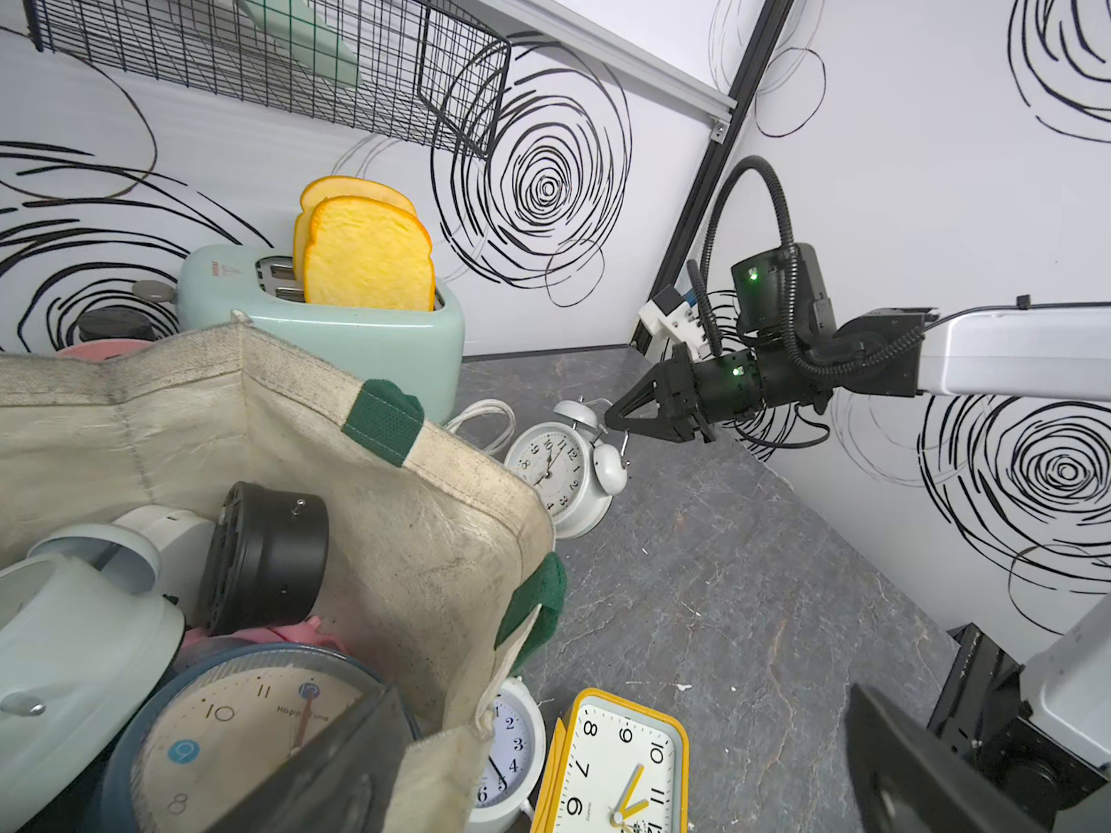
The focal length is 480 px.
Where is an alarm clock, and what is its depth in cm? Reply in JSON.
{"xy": [560, 454], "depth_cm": 43.6}
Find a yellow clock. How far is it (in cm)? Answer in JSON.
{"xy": [612, 795], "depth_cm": 33.7}
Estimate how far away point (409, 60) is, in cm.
48.1
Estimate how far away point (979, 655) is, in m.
0.641
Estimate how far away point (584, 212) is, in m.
0.758
